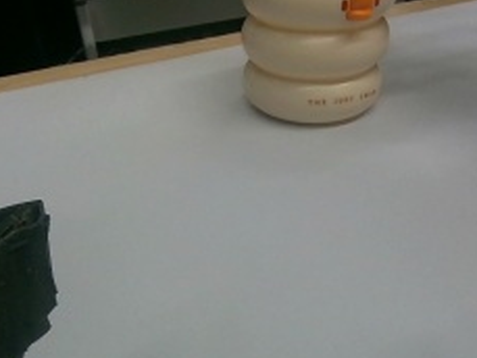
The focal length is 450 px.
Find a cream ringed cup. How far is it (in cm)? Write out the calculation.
Location: (319, 42)
Opposite edges: (242, 39), (388, 39)
Apparent span = 388 − 242 = 146 px
Physical span ≈ 9.7 cm
Distance = focal length × physical span / apparent span = 450 × 9.7 / 146 = 29.9 cm
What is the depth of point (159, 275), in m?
0.213
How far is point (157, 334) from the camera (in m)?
0.187
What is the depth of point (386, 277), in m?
0.206
